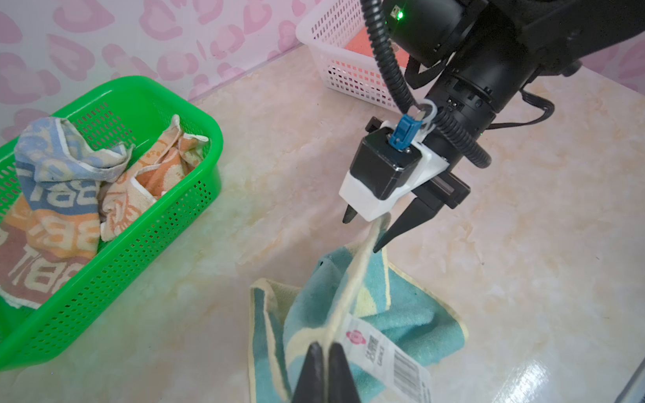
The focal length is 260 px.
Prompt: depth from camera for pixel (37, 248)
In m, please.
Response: Estimated at 0.352 m.

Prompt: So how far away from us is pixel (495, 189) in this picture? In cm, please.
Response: 38.7 cm, roughly.

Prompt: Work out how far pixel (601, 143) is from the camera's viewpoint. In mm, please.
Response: The camera is 412 mm from pixel (601, 143).

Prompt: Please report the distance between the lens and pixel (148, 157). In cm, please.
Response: Roughly 42.3 cm.

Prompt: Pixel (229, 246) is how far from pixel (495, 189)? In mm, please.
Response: 395 mm

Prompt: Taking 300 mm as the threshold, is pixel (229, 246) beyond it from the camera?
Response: Yes

